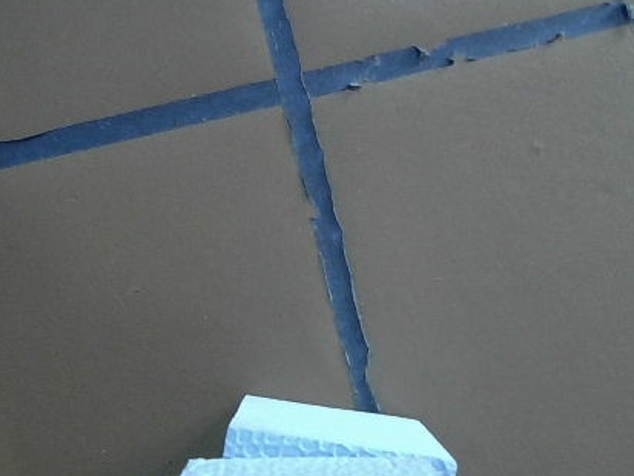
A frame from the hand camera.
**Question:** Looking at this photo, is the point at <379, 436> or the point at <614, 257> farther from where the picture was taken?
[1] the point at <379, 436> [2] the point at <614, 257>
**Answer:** 2

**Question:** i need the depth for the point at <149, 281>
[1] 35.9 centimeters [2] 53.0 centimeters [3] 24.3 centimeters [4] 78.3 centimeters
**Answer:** 3

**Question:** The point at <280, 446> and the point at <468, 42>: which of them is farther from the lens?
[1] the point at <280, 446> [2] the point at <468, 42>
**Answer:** 2

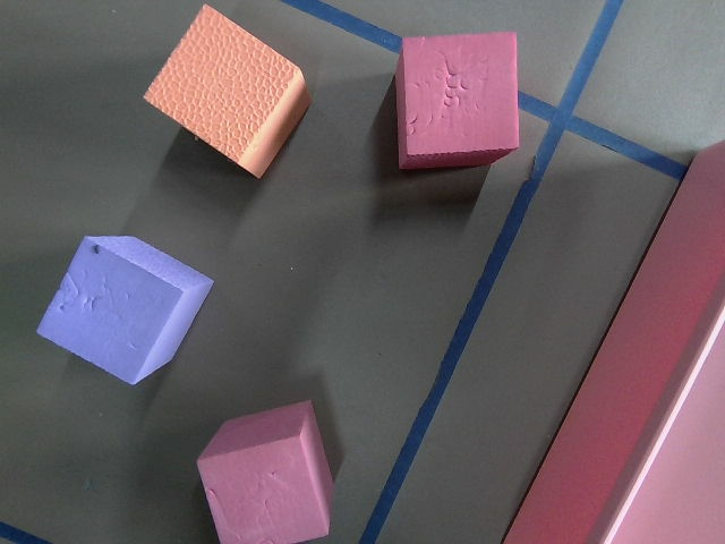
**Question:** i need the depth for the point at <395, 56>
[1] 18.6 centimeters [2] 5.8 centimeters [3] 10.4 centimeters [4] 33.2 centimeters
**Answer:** 4

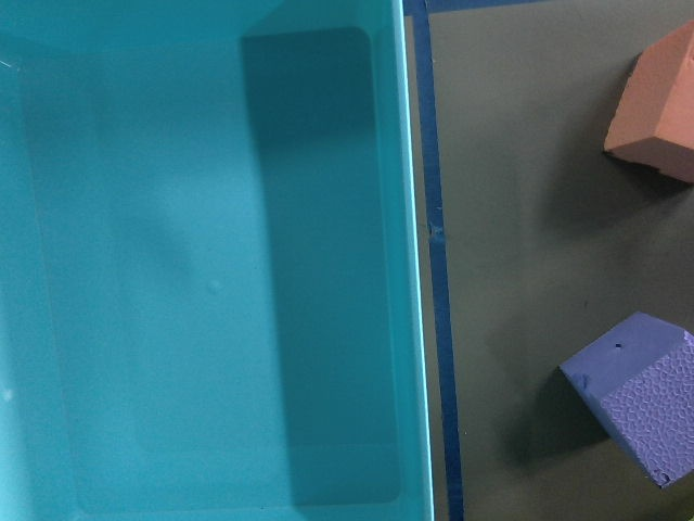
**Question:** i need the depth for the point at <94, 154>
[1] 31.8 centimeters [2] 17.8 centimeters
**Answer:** 1

